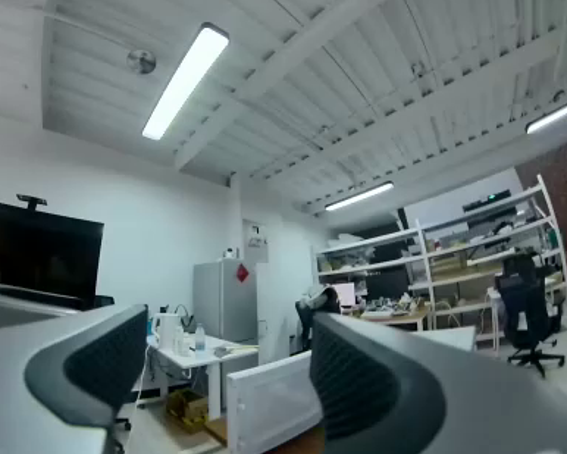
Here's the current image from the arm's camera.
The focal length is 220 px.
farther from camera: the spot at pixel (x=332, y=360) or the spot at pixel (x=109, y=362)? the spot at pixel (x=332, y=360)
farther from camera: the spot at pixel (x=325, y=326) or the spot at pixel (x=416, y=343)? the spot at pixel (x=325, y=326)
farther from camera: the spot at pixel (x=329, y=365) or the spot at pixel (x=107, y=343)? the spot at pixel (x=329, y=365)
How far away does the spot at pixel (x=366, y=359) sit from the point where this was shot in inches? about 2.5 in
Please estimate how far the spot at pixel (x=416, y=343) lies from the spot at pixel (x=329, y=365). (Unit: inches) about 1.3 in
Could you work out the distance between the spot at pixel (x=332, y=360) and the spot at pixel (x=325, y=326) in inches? about 0.5 in
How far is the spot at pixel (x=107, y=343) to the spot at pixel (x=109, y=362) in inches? about 0.3 in
